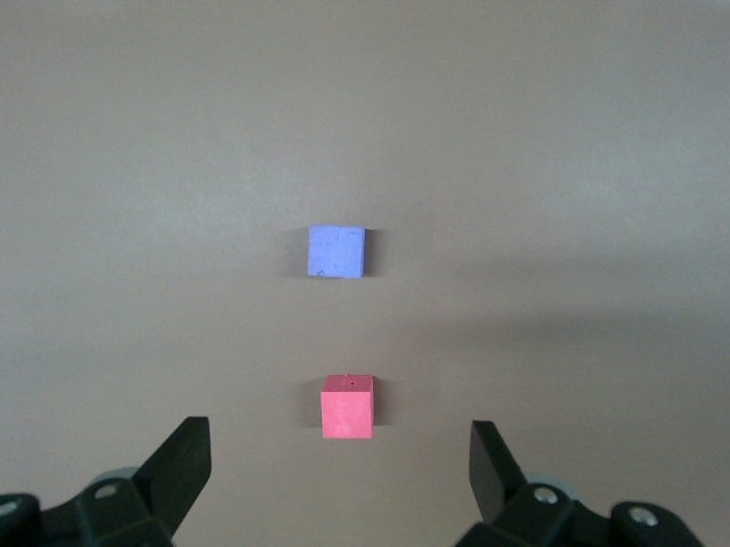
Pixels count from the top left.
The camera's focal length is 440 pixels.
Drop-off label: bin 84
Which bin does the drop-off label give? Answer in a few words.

Bin 84

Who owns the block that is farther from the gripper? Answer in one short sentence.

I can't tell who owns it from the photo.

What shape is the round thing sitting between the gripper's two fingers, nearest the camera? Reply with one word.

Cube

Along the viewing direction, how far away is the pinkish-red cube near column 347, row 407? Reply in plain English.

Approximately 0.528 m.

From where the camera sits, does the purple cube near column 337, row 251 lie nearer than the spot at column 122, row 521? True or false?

false

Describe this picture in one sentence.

Two small cubes, one blue and one pink, sit on a plain greyish surface in front of a black gripper's open fingers.

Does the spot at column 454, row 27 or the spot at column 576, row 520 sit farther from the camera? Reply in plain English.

Looks like the spot at column 454, row 27.

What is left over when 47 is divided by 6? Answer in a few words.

A remainder of 5

